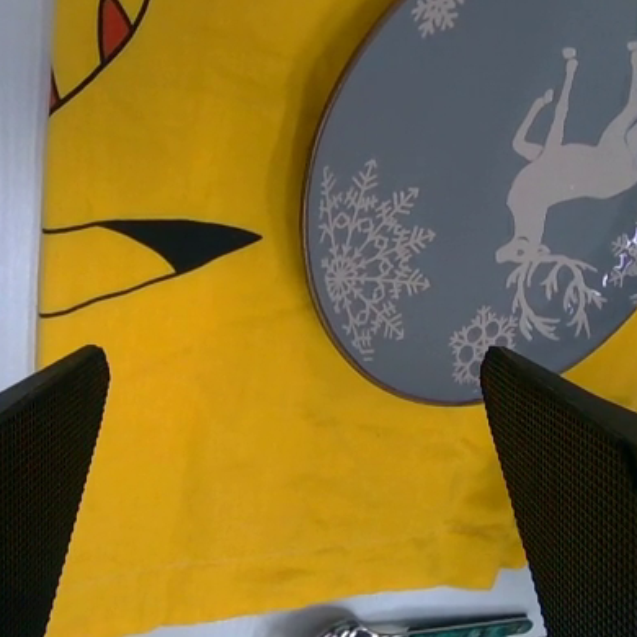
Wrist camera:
I need the yellow cloth seen at [260, 481] at the plate seen at [513, 149]. Do I move it left or right in the picture?
A: right
B: left
A: right
Does a forward move of 9.9 cm leave the gripper's fingertips short of the plate seen at [513, 149]?
A: No
B: Yes
B: Yes
Direction in the image for moving the yellow cloth seen at [260, 481] to the plate seen at [513, 149]? Select up or down.
A: down
B: up
B: up
Assess: does a 3 cm forward motion of the gripper take the fingertips past the yellow cloth seen at [260, 481]?
A: Yes
B: No
B: No
